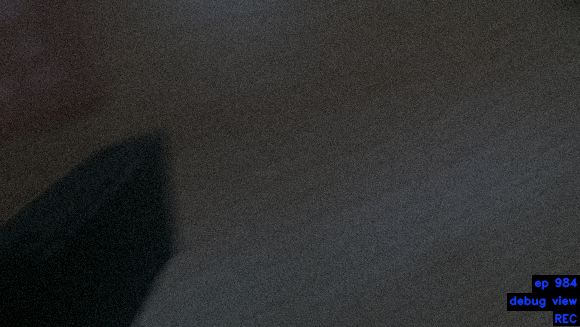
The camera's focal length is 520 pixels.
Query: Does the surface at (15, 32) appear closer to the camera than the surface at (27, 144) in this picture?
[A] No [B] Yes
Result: B
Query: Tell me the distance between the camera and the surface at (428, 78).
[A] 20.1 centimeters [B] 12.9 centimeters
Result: A
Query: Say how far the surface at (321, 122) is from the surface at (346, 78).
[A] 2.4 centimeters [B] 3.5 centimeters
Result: A
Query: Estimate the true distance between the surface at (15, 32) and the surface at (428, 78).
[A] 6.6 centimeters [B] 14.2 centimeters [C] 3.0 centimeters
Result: B
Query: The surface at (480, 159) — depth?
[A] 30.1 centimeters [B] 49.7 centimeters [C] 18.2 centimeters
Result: C
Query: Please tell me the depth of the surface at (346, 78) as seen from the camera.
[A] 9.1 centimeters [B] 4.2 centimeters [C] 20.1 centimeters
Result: C
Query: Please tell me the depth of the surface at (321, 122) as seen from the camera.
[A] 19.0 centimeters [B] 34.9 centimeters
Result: A
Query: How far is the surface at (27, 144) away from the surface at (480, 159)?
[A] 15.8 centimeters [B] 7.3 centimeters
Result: A
